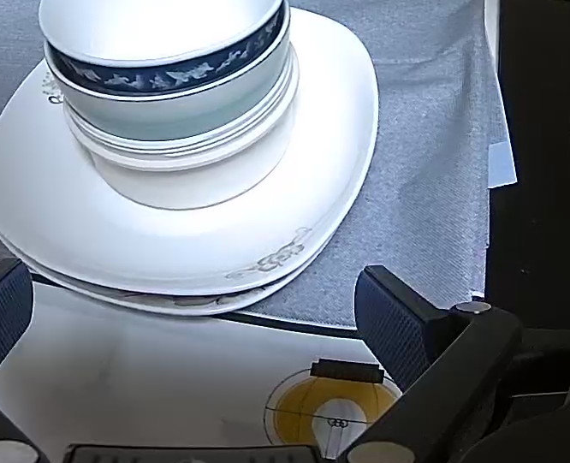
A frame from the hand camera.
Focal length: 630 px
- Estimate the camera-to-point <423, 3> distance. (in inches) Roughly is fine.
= 20
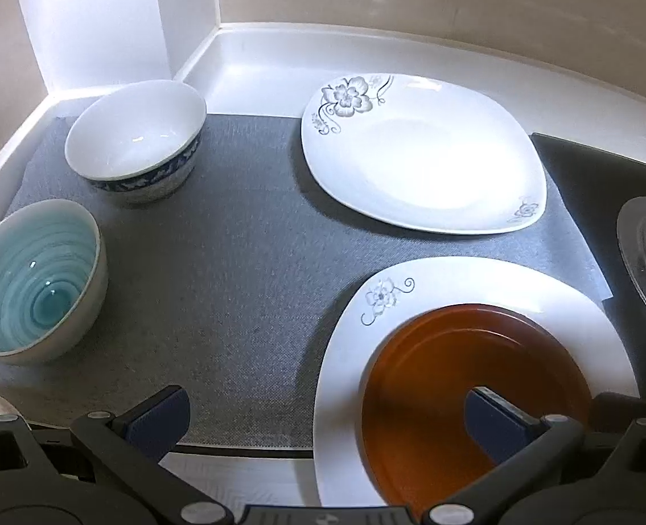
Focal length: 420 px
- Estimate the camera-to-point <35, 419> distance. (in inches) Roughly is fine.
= 10
